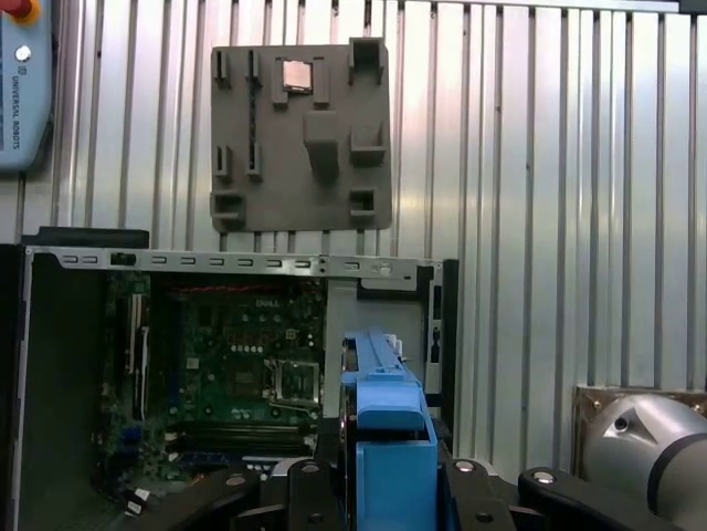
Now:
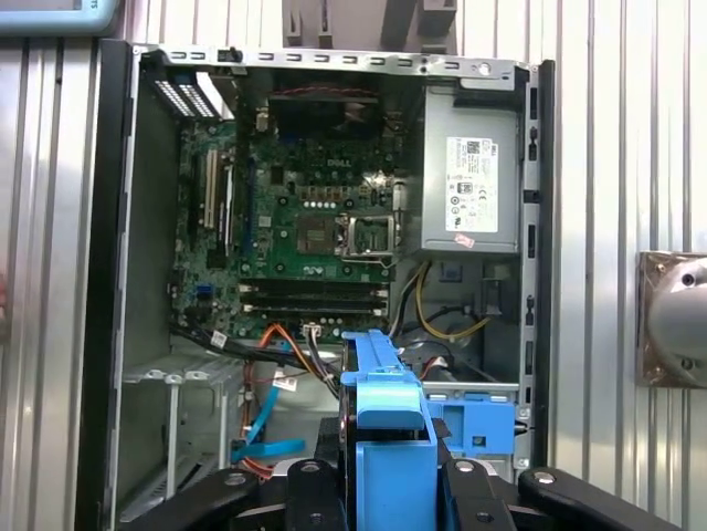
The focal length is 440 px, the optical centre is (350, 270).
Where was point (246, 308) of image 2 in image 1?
[171, 457]
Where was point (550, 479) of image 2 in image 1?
on the gripper
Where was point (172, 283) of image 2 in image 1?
[97, 430]
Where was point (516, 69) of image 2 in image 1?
[419, 268]
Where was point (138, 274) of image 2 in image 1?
[42, 463]
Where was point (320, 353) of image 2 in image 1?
hidden
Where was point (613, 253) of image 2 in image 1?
[550, 387]
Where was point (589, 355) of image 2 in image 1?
hidden
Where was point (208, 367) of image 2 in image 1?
out of view
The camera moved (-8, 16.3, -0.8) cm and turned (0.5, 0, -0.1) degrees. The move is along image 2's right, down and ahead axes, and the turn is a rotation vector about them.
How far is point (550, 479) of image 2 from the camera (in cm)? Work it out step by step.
In image 1: it moves with the camera, so can't triangulate
Depth by eye ≈ 10.8 cm
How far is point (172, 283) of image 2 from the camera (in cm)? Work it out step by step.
In image 1: (97, 430)
Lens distortion: small
With the camera's turn undone = (97, 430) rotated by (-0.5, 0, 0.1) degrees = (96, 434)
Shift in y = 434 - 283 = 151 px
Pixels from centre = 434 - 270 = 164 px
Depth = (focal length × move down - pixels from centre × move ahead) / shift = (440 × 16.3 - 164 × (-0.8)) / 151 = (7172 - (-131.2)) / 151 = 7303.2 / 151 = 48.4 cm
